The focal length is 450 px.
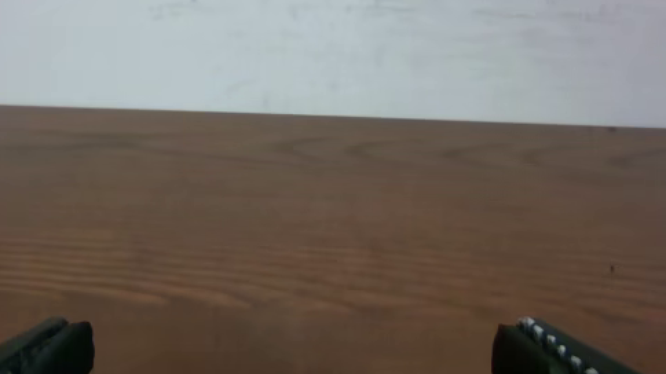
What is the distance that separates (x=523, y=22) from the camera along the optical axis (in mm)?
566

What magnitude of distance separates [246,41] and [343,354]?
419mm

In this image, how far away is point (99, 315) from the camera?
298 millimetres

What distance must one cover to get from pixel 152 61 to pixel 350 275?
410mm

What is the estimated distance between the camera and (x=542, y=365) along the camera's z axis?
0.09 metres

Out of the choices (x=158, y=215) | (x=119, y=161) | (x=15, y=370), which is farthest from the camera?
(x=119, y=161)

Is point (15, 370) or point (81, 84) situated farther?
point (81, 84)

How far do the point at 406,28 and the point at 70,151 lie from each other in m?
0.43

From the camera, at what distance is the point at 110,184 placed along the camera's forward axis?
437 millimetres

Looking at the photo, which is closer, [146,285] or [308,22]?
[146,285]

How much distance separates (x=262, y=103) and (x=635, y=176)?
0.45 meters

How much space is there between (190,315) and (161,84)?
0.39 meters

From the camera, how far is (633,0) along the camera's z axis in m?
0.56

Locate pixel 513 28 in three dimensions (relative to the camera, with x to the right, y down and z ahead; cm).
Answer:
(22.2, -19.6, 56.9)

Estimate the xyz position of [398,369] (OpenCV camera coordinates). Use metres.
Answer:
(0.040, 0.114, 0.284)

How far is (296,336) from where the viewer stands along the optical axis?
0.30m

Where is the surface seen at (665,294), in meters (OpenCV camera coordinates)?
(0.252, 0.082, 0.360)

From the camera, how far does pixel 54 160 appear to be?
0.47 m

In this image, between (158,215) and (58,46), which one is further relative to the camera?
(58,46)

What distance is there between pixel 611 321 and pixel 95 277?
1.249 feet

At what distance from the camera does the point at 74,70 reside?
22.62 inches

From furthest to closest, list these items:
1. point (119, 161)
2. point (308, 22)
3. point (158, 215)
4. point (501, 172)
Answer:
point (308, 22), point (501, 172), point (119, 161), point (158, 215)

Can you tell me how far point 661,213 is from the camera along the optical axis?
18.10 inches
